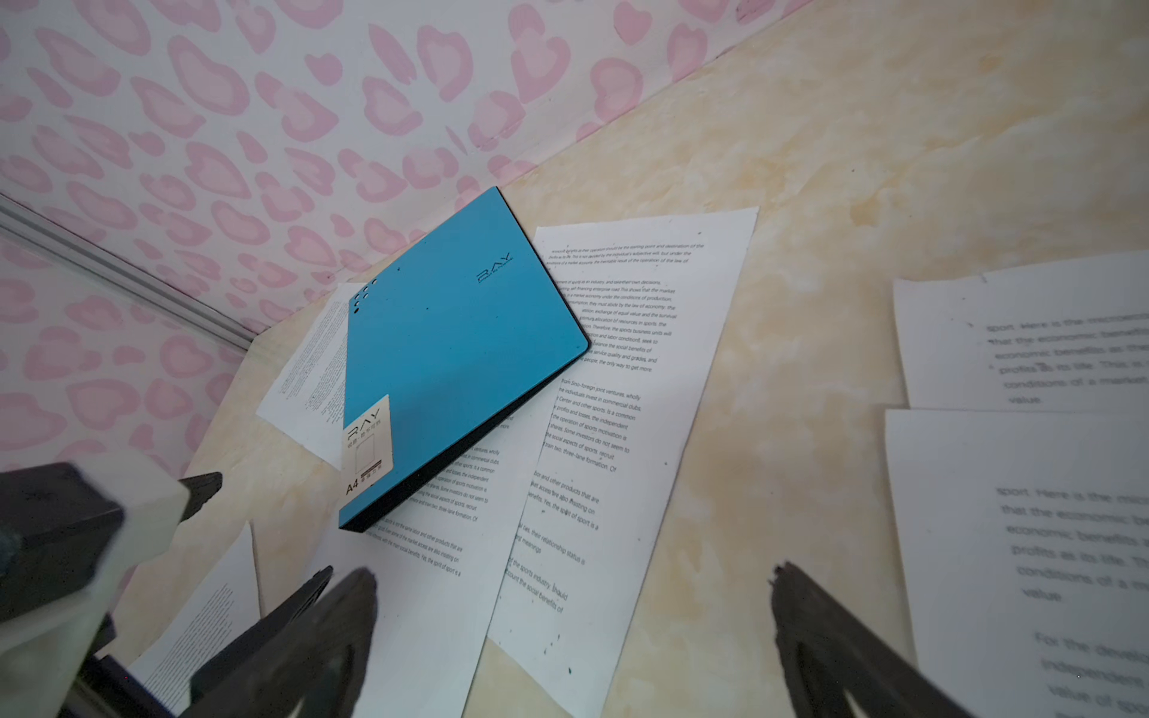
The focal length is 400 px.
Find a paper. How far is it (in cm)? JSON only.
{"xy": [644, 275], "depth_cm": 29.9}
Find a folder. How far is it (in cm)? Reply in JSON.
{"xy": [464, 330], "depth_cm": 37.1}
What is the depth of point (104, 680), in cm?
17.6
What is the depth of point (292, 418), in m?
0.487
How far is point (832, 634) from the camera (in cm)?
7.2
